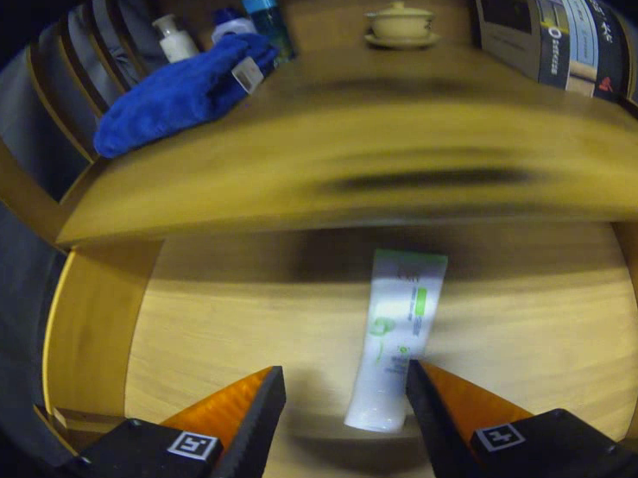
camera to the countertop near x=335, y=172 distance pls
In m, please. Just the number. 0.112
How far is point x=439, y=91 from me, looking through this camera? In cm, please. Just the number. 14.5
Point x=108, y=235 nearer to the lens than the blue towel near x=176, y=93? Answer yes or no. yes
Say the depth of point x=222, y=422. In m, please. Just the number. 0.079
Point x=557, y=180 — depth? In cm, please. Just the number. 8.2
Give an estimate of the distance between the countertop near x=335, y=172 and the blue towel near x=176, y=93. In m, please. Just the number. 0.157
